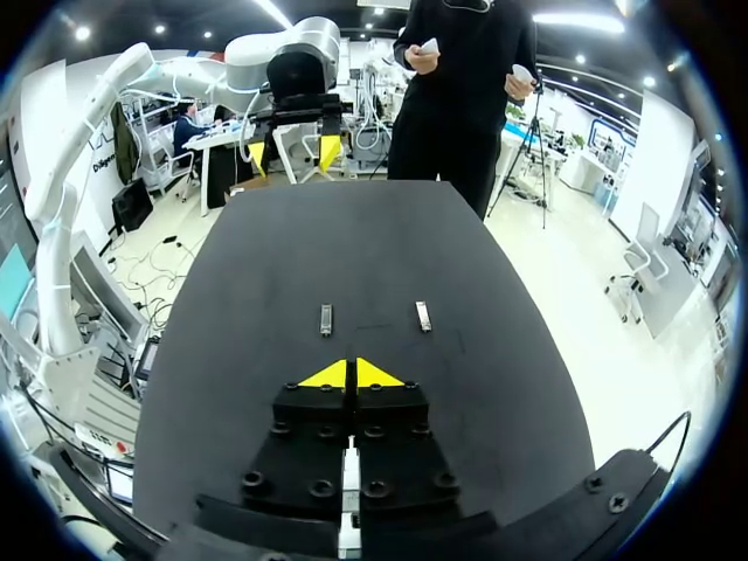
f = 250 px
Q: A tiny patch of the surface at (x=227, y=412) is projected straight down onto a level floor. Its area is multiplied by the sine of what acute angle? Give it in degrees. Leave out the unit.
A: 90
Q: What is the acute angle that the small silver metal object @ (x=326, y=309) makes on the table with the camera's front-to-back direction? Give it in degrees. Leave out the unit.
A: 8
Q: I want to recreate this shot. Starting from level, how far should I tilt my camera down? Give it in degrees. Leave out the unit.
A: 47
